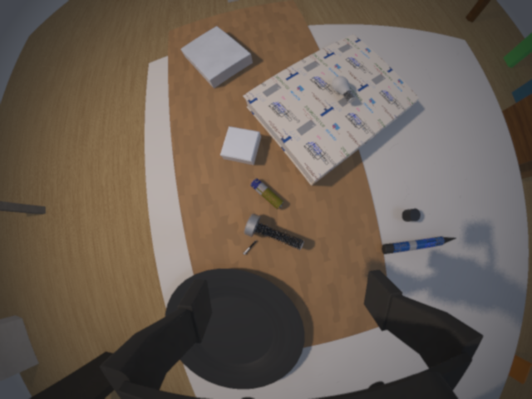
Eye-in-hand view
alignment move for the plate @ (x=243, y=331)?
48 millimeters left, 160 millimeters down
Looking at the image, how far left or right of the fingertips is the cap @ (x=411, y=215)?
188 millimeters right
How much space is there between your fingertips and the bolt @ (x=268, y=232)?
165 millimeters
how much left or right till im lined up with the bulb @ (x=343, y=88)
89 millimeters right
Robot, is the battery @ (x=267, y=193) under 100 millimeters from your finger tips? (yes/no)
no
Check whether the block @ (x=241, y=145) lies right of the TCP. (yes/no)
no
